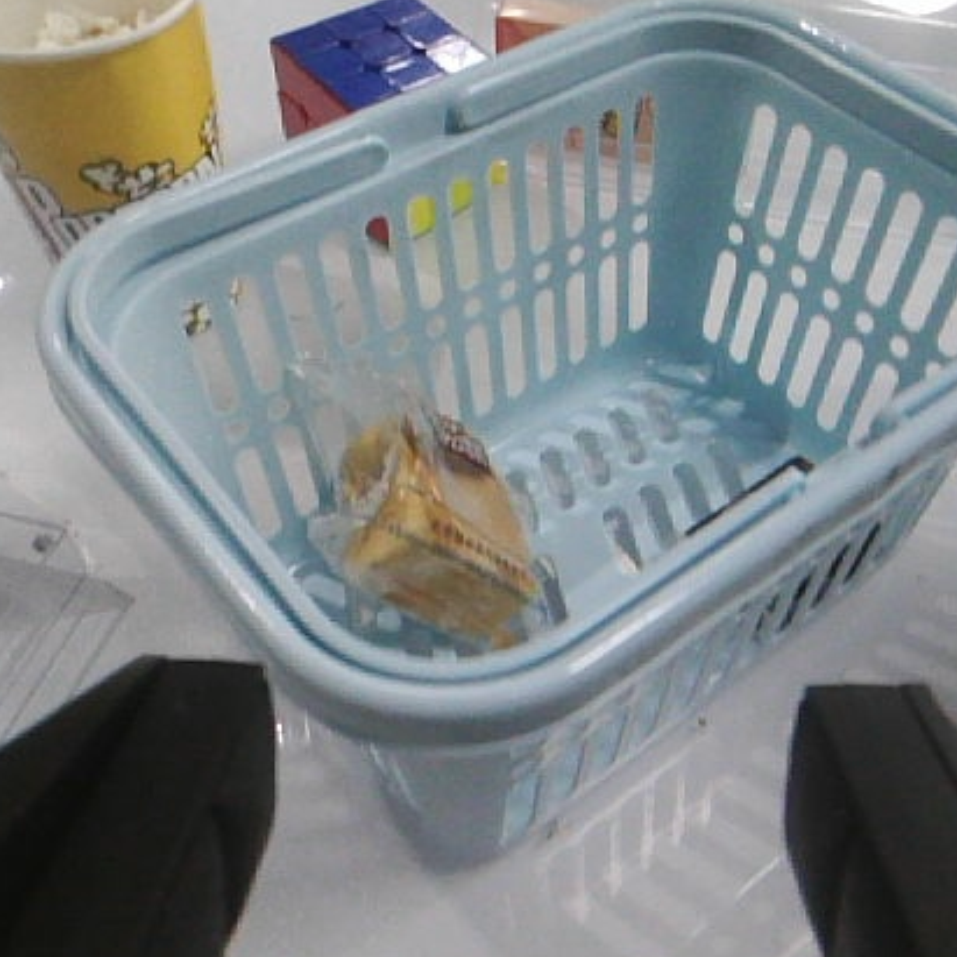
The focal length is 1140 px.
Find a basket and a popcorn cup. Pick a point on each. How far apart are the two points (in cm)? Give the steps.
Basket: at (704, 403), depth ≈ 56.8 cm
Popcorn cup: at (84, 73), depth ≈ 46.1 cm
Difference in the image plane ≈ 29.1 cm
Depth difference = 56.8 - 46.1 = 10.7 cm
Total distance = √(difference in the image plane² + depth difference²) = √(29.1² + 10.7²) = 31.0 cm
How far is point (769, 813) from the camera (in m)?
0.443
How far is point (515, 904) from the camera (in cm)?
42.0
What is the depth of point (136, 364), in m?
0.372
